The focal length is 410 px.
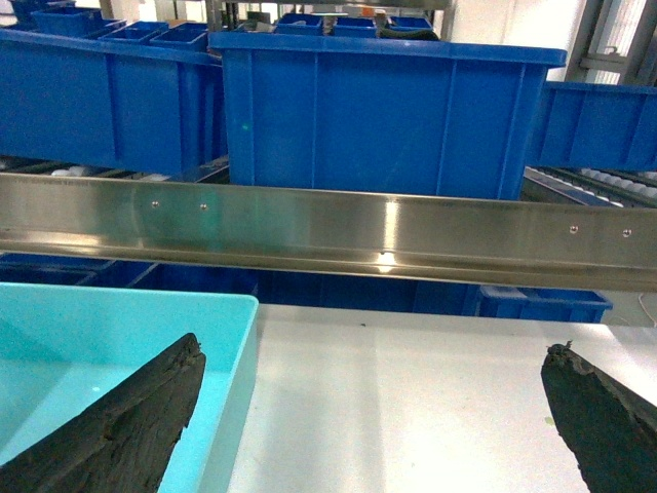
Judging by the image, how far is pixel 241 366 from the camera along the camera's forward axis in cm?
35.1

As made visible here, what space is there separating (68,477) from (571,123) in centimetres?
98.5

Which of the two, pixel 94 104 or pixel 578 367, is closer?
pixel 578 367

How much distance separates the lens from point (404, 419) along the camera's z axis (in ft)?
1.349

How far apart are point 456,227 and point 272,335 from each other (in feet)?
0.839

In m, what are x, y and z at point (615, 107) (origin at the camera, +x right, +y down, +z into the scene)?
(0.558, -0.292, 0.819)

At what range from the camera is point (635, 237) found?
0.467 metres

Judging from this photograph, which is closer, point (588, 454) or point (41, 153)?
point (588, 454)

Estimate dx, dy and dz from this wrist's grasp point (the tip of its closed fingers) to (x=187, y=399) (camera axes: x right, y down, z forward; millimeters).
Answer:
(-43, 11, -7)

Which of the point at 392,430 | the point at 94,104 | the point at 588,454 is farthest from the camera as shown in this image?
the point at 94,104

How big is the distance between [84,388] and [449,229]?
423 mm

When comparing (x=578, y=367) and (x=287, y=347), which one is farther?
(x=287, y=347)

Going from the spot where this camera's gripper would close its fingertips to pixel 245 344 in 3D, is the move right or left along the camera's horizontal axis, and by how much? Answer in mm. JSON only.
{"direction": "left", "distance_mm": 86}

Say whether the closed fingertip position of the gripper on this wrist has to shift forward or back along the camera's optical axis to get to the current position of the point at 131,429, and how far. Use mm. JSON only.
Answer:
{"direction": "back", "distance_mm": 27}

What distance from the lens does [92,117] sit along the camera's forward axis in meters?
0.588

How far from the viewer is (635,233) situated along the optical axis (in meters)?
0.465

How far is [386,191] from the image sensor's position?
46.2 centimetres

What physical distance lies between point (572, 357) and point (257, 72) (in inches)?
16.03

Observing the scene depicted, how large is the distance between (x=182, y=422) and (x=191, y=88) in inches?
22.42

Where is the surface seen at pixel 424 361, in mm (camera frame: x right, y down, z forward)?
(104, 126, 483)

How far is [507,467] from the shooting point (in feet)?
1.214

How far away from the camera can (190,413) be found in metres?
0.098

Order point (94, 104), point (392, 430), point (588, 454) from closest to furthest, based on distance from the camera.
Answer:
point (588, 454)
point (392, 430)
point (94, 104)

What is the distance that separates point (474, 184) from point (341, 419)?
0.936 feet

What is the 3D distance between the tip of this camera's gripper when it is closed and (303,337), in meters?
0.420

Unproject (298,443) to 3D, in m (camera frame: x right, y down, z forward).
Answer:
(-0.035, 0.176, 0.381)

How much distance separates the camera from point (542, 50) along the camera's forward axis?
1.285ft
